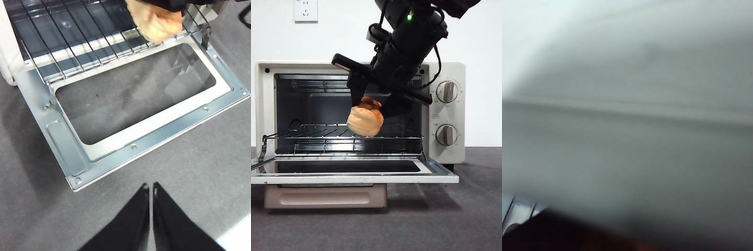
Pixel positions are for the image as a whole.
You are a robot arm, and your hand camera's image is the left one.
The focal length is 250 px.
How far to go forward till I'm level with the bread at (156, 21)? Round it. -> The bread at (156, 21): 20 cm.
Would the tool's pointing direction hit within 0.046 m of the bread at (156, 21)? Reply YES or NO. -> NO
